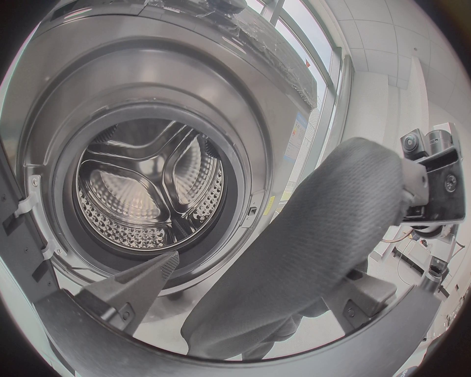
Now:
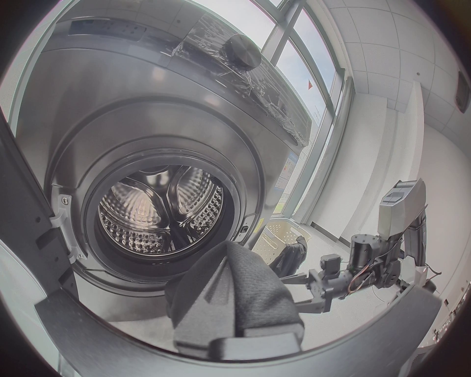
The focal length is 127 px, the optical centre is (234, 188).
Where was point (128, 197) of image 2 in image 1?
[121, 189]
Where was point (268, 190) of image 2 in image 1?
[276, 160]
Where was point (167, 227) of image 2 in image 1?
[168, 220]
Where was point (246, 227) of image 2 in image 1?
[255, 208]
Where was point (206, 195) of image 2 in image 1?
[208, 181]
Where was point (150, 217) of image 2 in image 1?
[150, 211]
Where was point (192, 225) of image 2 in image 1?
[195, 216]
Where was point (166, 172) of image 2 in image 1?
[161, 158]
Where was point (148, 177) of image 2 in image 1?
[141, 165]
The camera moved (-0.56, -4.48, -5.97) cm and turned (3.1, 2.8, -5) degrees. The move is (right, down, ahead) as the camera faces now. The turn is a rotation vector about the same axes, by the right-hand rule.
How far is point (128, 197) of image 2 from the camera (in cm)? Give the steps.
Same point in image 1: (121, 189)
Lens distortion: too large to triangulate
Depth: about 38.4 cm
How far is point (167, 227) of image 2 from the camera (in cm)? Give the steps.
Same point in image 1: (168, 220)
Lens distortion: too large to triangulate
Depth: about 54.3 cm
